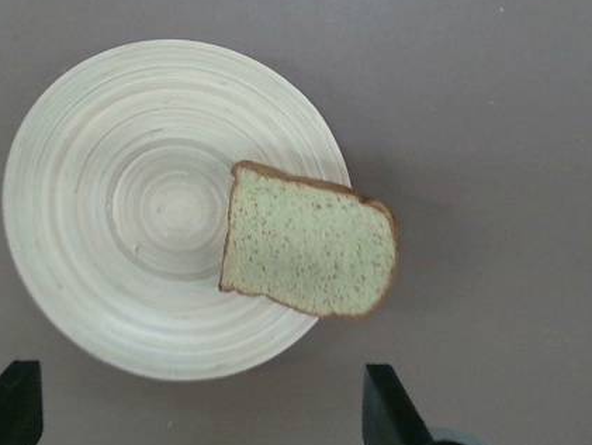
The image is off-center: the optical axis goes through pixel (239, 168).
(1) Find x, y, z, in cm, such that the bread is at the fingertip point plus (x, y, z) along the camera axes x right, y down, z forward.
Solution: (6.8, 0.0, 27.5)
